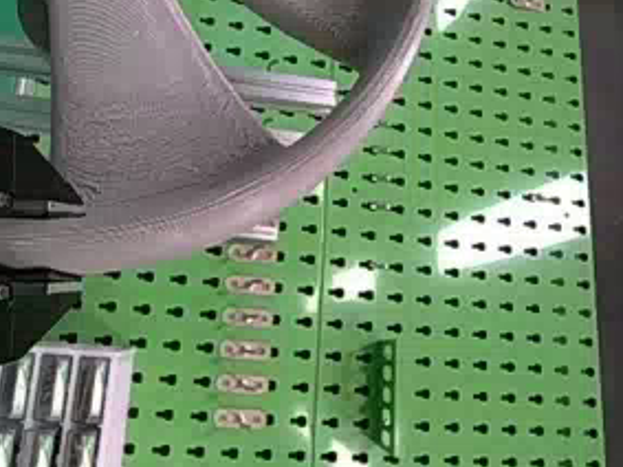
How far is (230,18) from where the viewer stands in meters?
0.833

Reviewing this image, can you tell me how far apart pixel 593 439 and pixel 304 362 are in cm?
51.1

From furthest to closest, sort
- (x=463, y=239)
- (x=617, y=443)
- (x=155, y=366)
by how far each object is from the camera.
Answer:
1. (x=617, y=443)
2. (x=463, y=239)
3. (x=155, y=366)

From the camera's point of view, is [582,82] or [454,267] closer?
[454,267]

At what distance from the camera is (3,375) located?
0.506 meters

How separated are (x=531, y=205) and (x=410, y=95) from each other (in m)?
0.295

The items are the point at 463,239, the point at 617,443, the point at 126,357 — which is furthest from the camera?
the point at 617,443

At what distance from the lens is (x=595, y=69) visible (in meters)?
1.060

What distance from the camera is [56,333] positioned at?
66.5 cm

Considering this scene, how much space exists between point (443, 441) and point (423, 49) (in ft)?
2.257

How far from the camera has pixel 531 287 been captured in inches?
33.65

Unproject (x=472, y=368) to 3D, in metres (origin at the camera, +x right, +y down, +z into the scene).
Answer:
(0.263, 0.224, 0.799)

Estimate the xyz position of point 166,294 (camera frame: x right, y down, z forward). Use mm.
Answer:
(-223, 93, 712)

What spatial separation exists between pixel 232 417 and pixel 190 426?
2.46 inches

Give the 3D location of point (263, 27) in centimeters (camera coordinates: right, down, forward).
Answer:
(-8.7, -36.4, 84.5)

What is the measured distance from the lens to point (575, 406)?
2.711 ft

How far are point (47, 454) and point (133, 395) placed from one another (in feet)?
0.615

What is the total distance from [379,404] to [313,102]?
0.520 meters

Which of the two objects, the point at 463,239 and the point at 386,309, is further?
the point at 463,239

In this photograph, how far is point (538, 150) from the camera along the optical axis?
91.8 cm

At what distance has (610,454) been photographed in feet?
2.994

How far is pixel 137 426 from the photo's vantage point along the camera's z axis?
2.180ft

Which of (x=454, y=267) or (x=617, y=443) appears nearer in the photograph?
(x=454, y=267)
